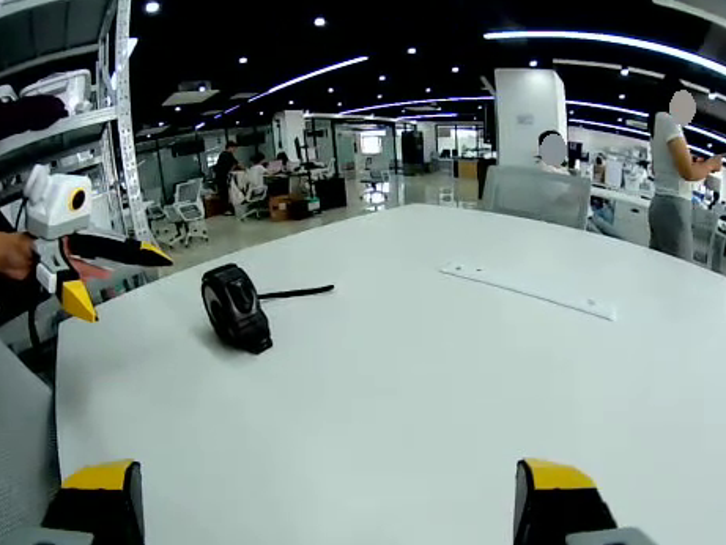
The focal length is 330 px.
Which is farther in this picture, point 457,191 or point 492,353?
point 457,191

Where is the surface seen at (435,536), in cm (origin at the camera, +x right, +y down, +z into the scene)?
(4.8, 15.2, 14.7)

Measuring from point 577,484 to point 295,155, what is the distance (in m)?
6.195

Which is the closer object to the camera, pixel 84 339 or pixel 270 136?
pixel 84 339

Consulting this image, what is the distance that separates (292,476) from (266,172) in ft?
18.261

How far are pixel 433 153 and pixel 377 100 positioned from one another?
1.532 metres

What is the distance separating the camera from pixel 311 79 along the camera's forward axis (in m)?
5.241

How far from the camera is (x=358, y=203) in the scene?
5210 mm

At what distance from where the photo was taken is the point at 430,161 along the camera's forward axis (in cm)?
585.3

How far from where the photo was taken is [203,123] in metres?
5.372

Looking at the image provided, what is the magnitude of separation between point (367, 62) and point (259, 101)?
2282mm

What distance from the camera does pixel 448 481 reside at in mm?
187

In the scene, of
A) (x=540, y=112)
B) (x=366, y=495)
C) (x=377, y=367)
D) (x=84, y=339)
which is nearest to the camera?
(x=366, y=495)

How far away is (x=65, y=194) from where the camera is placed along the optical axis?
23.3 cm

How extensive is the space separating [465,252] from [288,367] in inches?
17.74

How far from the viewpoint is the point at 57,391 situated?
0.256 m

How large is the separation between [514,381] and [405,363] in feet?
0.361

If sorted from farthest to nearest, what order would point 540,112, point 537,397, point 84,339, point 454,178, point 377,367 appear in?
point 454,178 > point 540,112 > point 84,339 > point 377,367 > point 537,397

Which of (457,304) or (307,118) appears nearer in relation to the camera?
(457,304)

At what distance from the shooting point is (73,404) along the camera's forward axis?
0.240 metres

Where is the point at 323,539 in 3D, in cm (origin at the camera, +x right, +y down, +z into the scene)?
(-2.0, 15.5, 14.8)

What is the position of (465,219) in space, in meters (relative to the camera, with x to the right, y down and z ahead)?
(0.301, -0.158, 0.940)

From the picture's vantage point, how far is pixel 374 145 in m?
5.860
